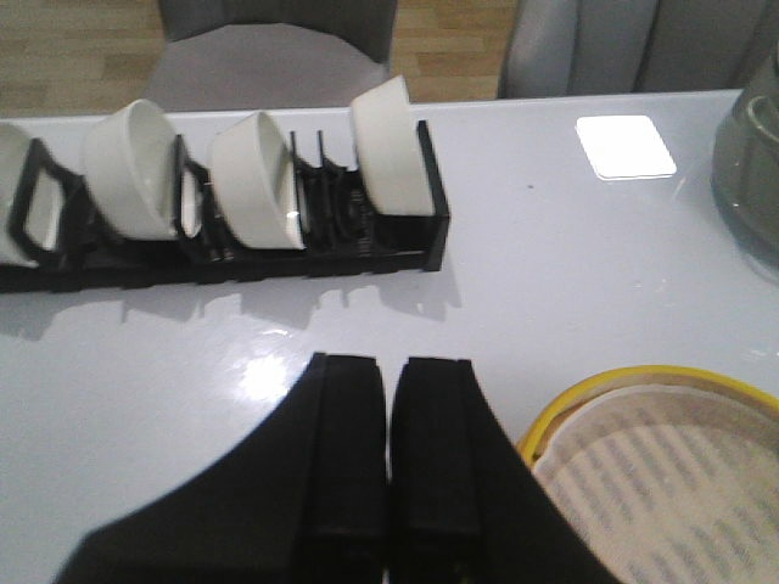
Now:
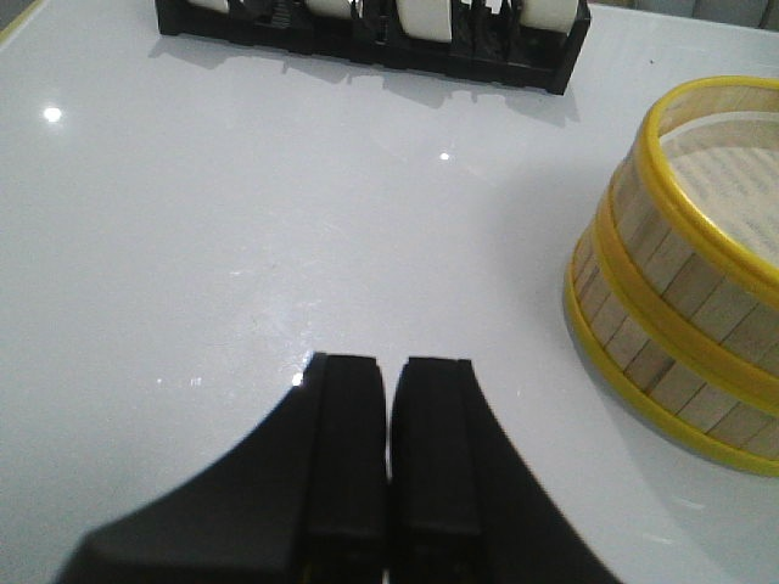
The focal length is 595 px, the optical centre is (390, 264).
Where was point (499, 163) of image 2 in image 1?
hidden
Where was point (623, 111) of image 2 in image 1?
[506, 274]
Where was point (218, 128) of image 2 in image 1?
[51, 446]
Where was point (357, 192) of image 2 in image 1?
hidden
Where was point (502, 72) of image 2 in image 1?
[369, 262]
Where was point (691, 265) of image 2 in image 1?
out of view
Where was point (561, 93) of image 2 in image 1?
[438, 268]
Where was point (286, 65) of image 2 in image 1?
[126, 305]
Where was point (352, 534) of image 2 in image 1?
on the gripper
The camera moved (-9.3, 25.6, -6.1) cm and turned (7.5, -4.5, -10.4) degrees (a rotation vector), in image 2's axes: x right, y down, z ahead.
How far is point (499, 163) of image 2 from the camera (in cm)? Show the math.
Same point in image 1: hidden, so can't triangulate
Estimated depth ≈ 51.4 cm
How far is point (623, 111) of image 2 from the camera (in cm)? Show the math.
Same point in image 1: (506, 274)
Lens distortion: small
With the camera's turn undone = (506, 274) rotated by (-7.5, 4.5, 10.4) degrees = (546, 379)
Parallax in y = 379 - 111 = 268 px
Pixels from centre = 379 - 264 = 115 px
Depth = (focal length · move down - pixels from centre · move ahead) / parallax = (595 · 25.6 - 115 · (-6.1)) / 268 = (15232 - (-701.5)) / 268 = 15933.5 / 268 = 59.5 cm
